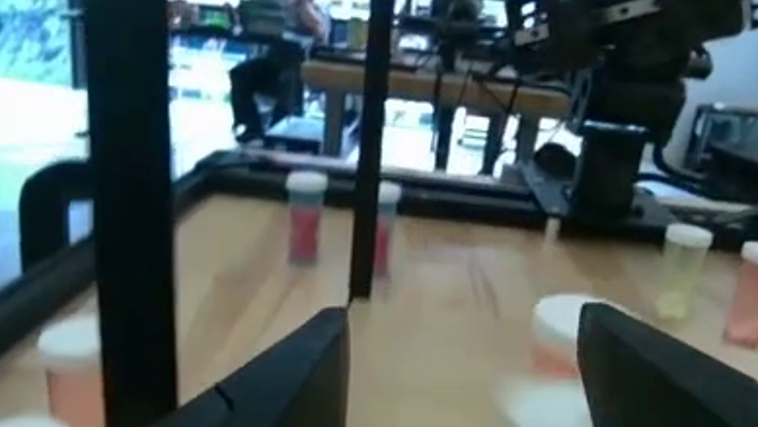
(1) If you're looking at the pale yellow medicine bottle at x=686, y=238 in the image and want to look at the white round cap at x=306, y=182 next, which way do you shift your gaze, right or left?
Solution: Left.
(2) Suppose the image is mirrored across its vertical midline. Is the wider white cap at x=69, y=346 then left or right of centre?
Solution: Right.
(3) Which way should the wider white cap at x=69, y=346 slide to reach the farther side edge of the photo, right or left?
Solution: Right.
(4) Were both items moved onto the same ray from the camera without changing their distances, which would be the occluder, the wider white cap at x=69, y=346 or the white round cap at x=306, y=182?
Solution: The wider white cap.
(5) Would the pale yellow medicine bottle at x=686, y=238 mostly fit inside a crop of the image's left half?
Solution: No.
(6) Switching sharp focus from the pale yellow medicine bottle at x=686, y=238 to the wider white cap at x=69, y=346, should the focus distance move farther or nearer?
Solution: Nearer.
